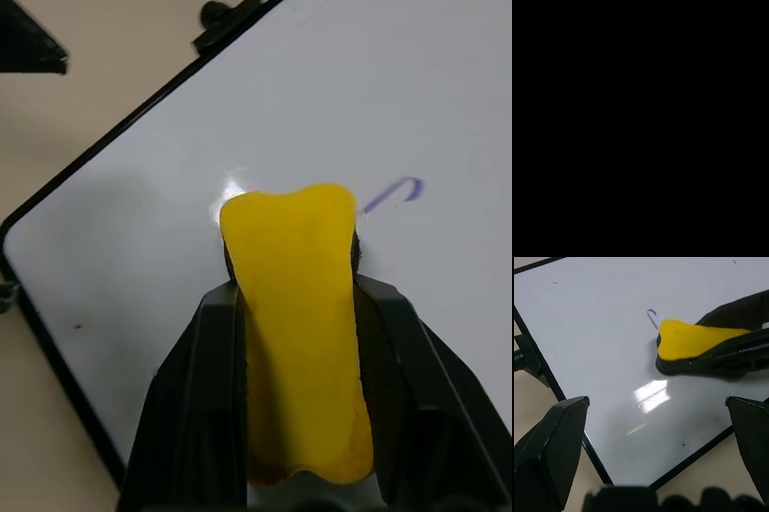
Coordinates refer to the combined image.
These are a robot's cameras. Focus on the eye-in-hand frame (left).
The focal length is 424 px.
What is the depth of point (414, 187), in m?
0.121
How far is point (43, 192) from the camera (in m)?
0.144
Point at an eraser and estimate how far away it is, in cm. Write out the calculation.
Location: (299, 310)
Opposite edges: (286, 194), (306, 472)
Apparent size = sqrt((306 - 286)**2 + (472 - 194)**2) = 279 px
True size ~ 6.2 cm
Depth = focal length * true size / apparent size = 424 * 6.2 / 279 = 9.4 cm
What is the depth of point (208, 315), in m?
0.079
